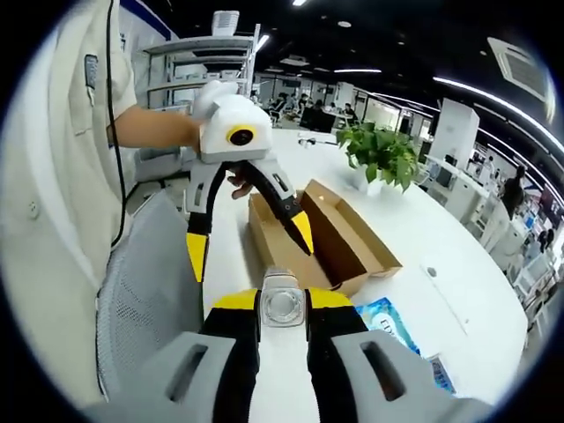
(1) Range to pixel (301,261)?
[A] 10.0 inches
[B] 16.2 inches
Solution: B
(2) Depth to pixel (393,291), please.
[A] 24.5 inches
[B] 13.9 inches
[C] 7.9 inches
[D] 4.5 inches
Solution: B
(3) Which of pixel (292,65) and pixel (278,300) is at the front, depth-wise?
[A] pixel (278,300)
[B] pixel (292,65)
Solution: A
